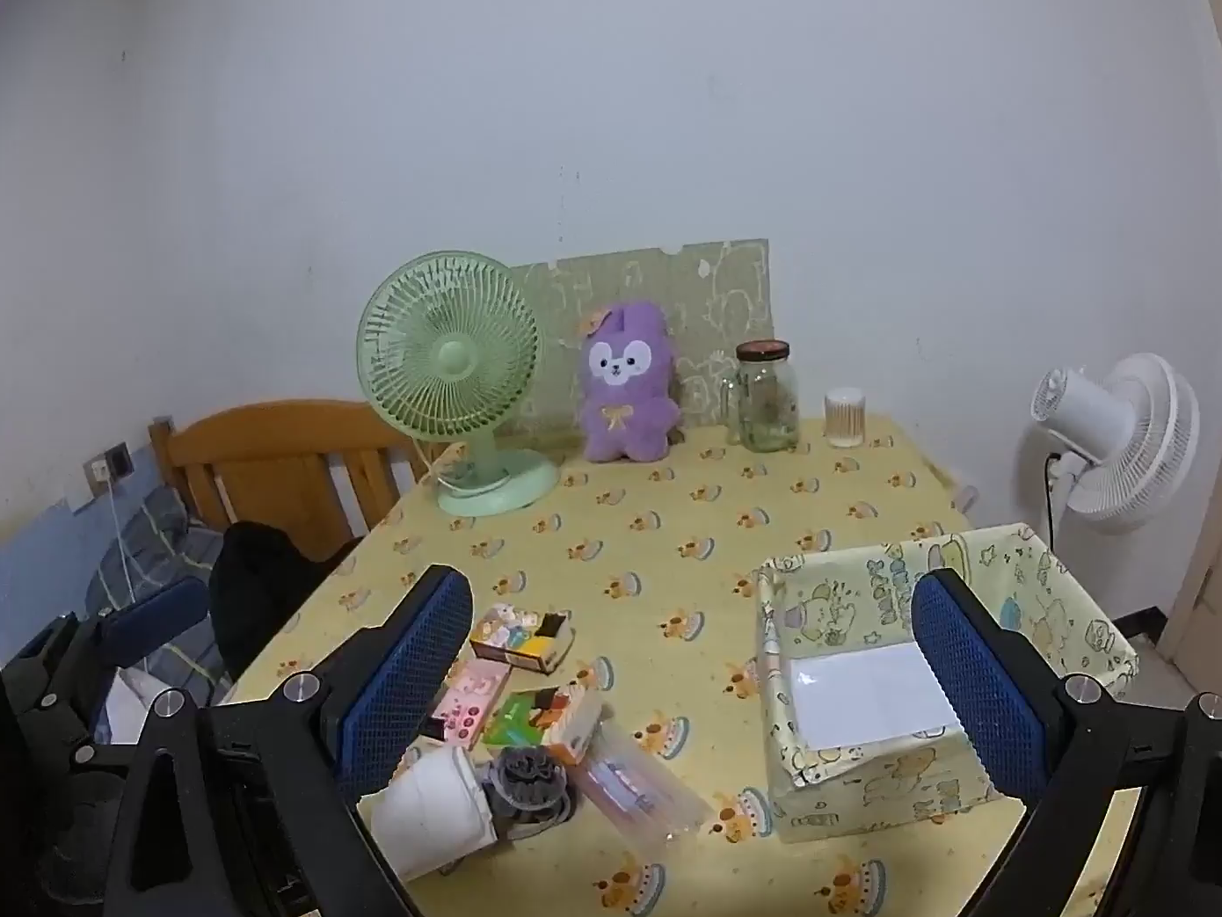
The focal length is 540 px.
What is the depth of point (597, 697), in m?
0.32
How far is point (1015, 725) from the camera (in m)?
0.06
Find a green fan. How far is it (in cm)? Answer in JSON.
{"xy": [447, 334], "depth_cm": 53.2}
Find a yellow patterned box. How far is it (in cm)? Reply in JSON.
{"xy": [868, 746], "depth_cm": 19.1}
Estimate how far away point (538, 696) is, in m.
0.32
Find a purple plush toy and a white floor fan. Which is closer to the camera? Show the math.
Purple plush toy: at (629, 413), depth ~ 72.9 cm
White floor fan: at (1126, 429), depth ~ 60.5 cm
Depths: 60.5 < 72.9
Answer: white floor fan
